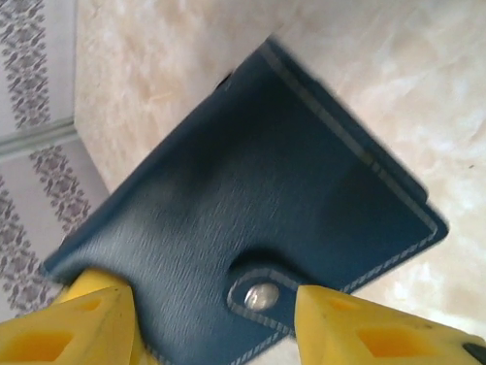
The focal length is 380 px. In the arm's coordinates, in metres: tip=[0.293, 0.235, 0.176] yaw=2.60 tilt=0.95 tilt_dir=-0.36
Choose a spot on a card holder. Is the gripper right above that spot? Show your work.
Card holder: at (251, 215)
Where the gripper would land: (301, 248)
Error right in the picture ≈ -0.012 m
Error up in the picture ≈ 0.008 m
Picture right, in the arm's axes = (cos(yaw), sin(yaw)) = (cos(2.60), sin(2.60)) = (-0.857, 0.516)
Picture up, in the arm's axes = (-sin(yaw), cos(yaw)) = (-0.516, -0.857)
Move = error right · picture right + error up · picture up = -0.012 · (-0.857, 0.516) + 0.008 · (-0.516, -0.857) = (0.006, -0.013) m
New position = tip + move = (0.293, 0.235) + (0.006, -0.013) = (0.299, 0.222) m
Length of the move = √(0.006² + (-0.013)²) = 0.014 m
Lined up (within 0.02 m)? 0.014 < 0.02, so yes
